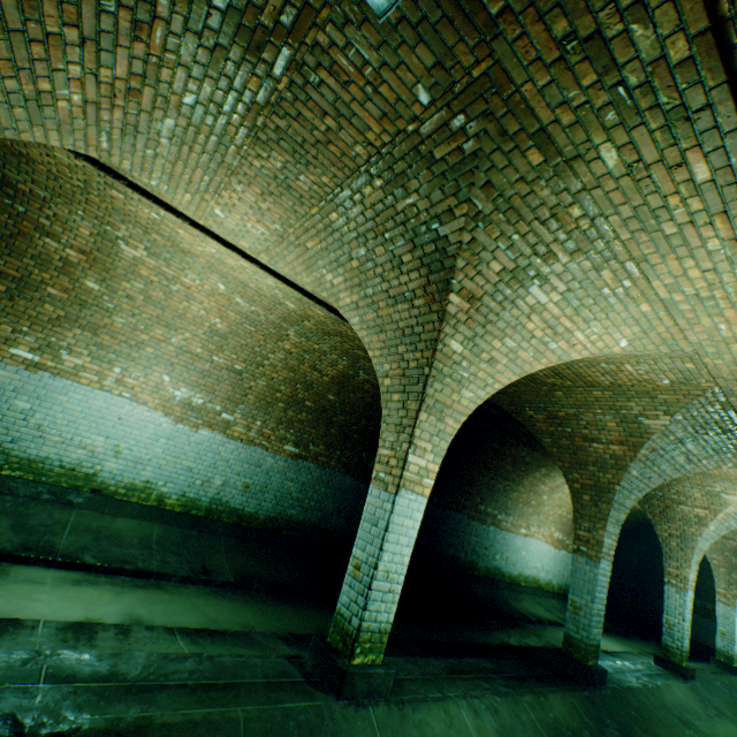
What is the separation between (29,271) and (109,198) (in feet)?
7.08

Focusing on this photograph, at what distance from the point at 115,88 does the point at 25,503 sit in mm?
6077

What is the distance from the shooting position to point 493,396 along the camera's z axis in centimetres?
774

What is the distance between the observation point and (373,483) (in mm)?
4211

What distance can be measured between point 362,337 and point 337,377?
12.2 ft

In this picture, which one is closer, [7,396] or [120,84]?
[120,84]

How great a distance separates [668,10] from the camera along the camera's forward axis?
173 cm

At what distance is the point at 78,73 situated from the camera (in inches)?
102

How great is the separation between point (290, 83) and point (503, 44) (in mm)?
1563

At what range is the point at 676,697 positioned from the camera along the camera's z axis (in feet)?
23.6

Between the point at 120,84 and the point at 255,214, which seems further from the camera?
the point at 255,214

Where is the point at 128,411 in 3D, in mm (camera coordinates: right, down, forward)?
(-4375, 787, 6715)

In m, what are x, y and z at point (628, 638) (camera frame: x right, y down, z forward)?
(9.96, 10.36, 14.13)

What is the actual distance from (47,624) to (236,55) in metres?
5.22

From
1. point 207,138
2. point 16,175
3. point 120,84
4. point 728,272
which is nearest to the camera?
point 120,84

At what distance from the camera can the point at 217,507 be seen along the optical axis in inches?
296

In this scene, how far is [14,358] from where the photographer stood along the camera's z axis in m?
5.86

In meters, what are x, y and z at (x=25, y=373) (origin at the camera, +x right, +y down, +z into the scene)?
(-5.52, 0.08, 5.93)

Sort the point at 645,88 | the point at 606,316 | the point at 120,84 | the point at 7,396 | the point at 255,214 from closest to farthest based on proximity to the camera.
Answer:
the point at 645,88 < the point at 120,84 < the point at 606,316 < the point at 255,214 < the point at 7,396

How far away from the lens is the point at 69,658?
8.79 ft

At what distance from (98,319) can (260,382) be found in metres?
3.06

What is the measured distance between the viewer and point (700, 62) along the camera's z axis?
1.87m
